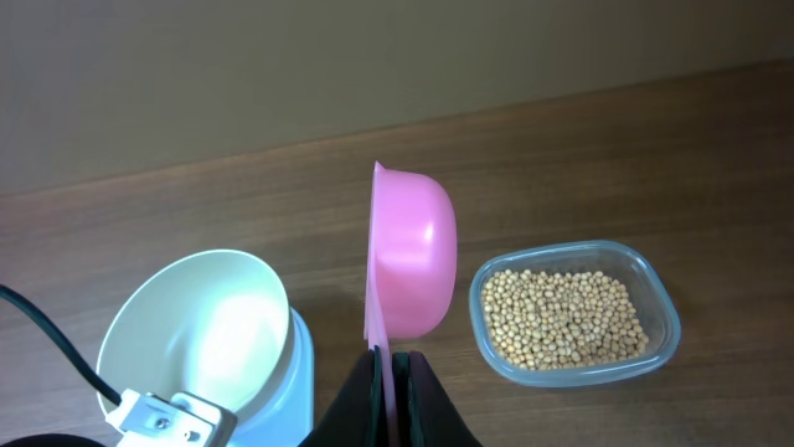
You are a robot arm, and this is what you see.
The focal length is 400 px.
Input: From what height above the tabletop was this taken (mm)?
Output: The lens's height over the tabletop is 407 mm.
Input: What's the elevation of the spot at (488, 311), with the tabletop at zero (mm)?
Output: The spot at (488, 311) is 68 mm above the tabletop.
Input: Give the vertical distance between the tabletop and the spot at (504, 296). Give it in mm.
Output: The spot at (504, 296) is 65 mm above the tabletop.
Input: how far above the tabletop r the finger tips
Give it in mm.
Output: The fingertips are 311 mm off the tabletop.
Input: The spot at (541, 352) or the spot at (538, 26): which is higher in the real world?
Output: Of the spot at (541, 352) and the spot at (538, 26), the spot at (538, 26) is higher.
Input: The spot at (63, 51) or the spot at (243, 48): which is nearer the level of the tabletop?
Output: The one that's lower is the spot at (243, 48).
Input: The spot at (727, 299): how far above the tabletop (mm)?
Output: The spot at (727, 299) is 0 mm above the tabletop.
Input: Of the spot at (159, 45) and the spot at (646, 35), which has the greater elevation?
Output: The one that's higher is the spot at (159, 45).
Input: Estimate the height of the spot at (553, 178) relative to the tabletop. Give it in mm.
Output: Measured up from the tabletop, the spot at (553, 178) is at 0 mm.
